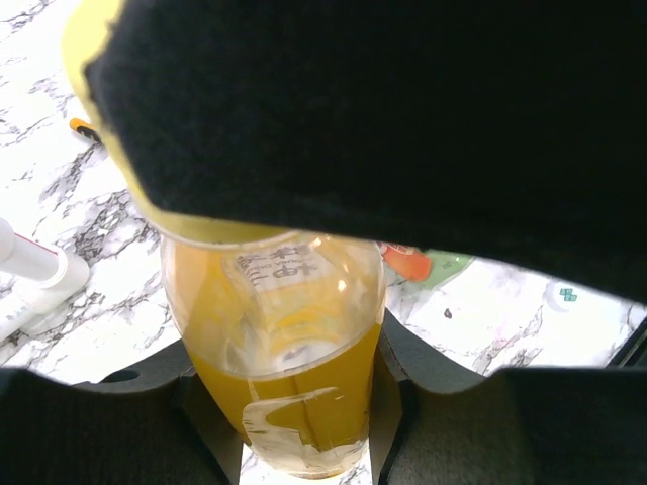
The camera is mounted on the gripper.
Question: Who's closer to the camera, pixel 438,279 or pixel 399,443?
Answer: pixel 399,443

Question: Who's closer to the camera, pixel 542,324 or pixel 264,371?
Answer: pixel 264,371

Question: Who's closer to the camera, pixel 422,428 or pixel 220,464?
Answer: pixel 422,428

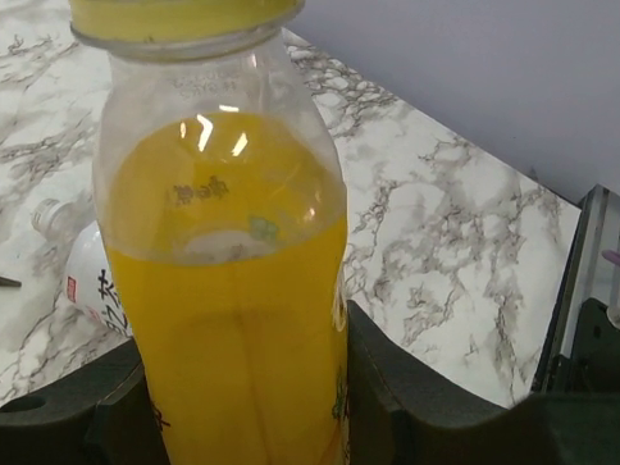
Question: Who's closer to the camera, pixel 31,185 or pixel 470,273?
Answer: pixel 31,185

Question: Who's closer to the camera, pixel 113,392 or pixel 355,57?
Answer: pixel 113,392

Question: Who's closer to the camera, pixel 0,163 or pixel 159,12?
Answer: pixel 159,12

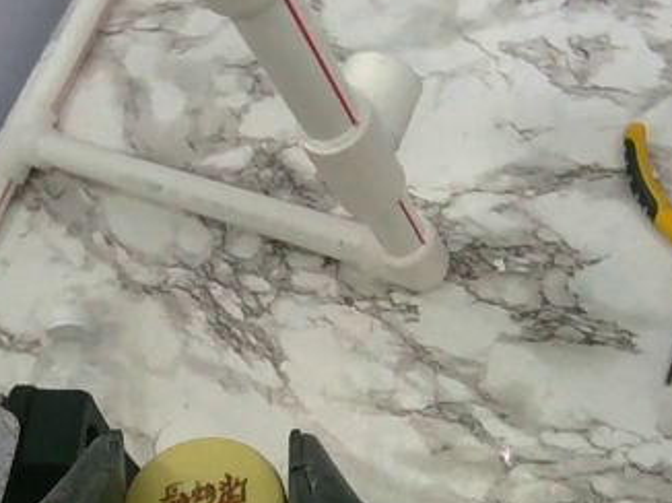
Question: Who's closer to the camera, pixel 3,75 or pixel 215,223?
Answer: pixel 215,223

Question: Who's closer to the camera, pixel 561,392 or pixel 137,497?
Answer: pixel 137,497

Question: Who's closer to the camera, pixel 553,312 or pixel 320,479?
Answer: pixel 320,479

